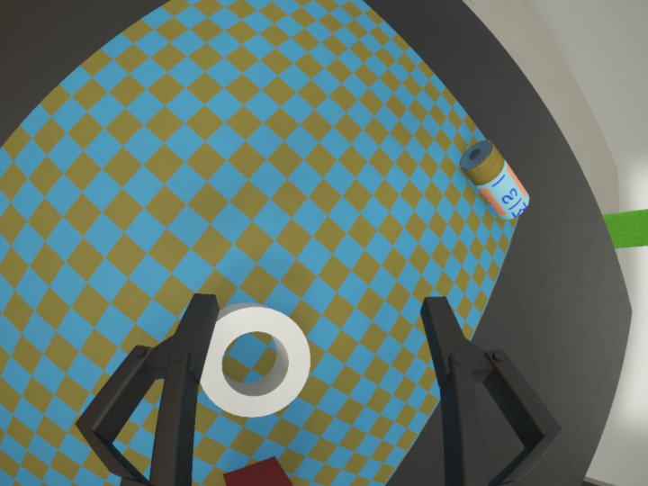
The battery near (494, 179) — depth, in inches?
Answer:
Roughly 8.4 in
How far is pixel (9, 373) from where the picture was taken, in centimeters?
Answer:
Roughly 9.4 cm
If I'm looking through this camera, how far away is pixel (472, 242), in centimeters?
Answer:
Roughly 23.3 cm
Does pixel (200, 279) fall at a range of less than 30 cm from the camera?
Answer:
Yes
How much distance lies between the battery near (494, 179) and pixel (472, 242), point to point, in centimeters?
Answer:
Roughly 5.3 cm
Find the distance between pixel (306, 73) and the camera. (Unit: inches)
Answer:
Roughly 7.1 in
